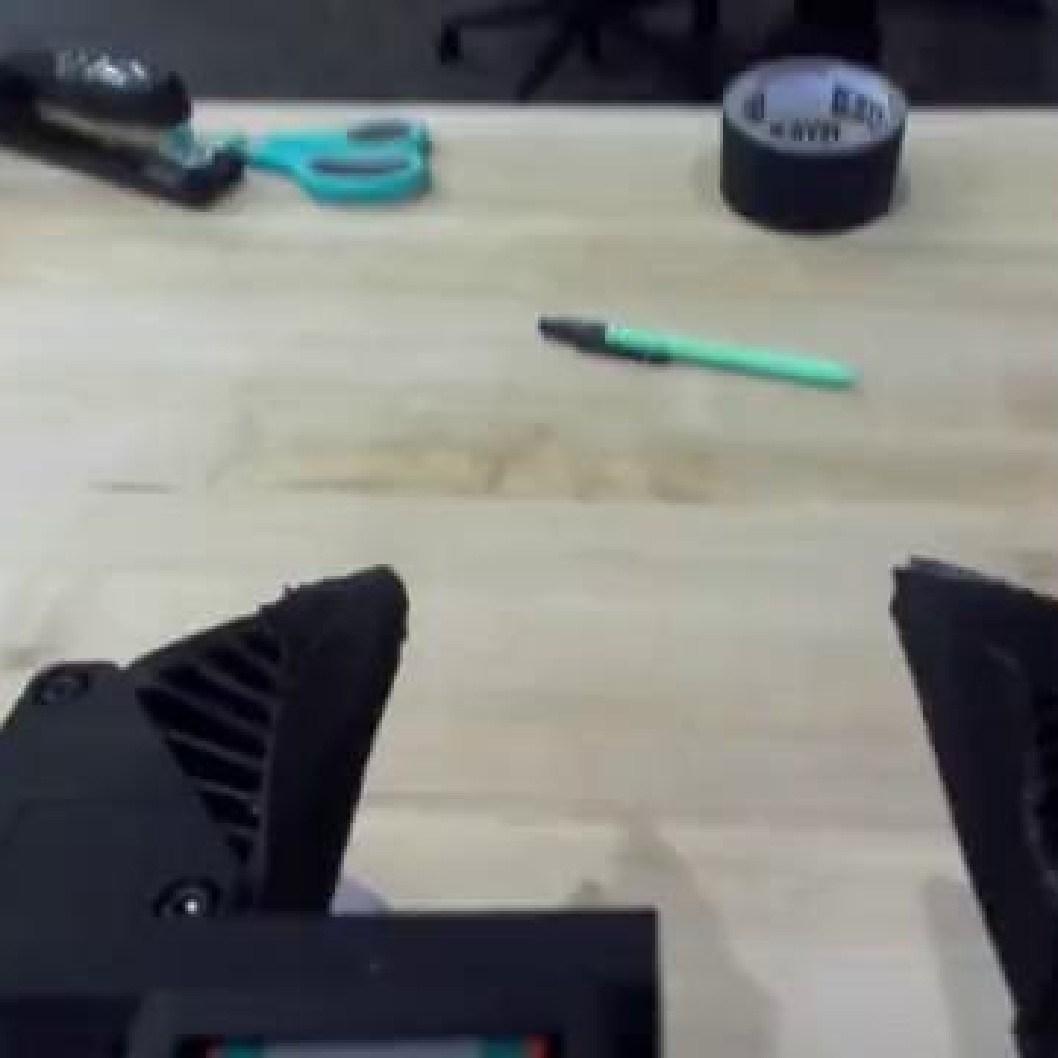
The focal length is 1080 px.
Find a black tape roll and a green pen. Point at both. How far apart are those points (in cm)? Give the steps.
Black tape roll: at (815, 113), depth ≈ 56.7 cm
Green pen: at (650, 348), depth ≈ 48.5 cm
Gap in the image plane ≈ 16.2 cm
Depth gap = 56.7 − 48.5 = 8.2 cm
Straight-line distance = √(gap in the image plane² + depth gap²) = √(16.2² + 8.2²) = 18.2 cm
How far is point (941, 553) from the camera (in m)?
0.411
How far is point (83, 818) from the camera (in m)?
0.119
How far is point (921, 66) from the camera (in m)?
2.418
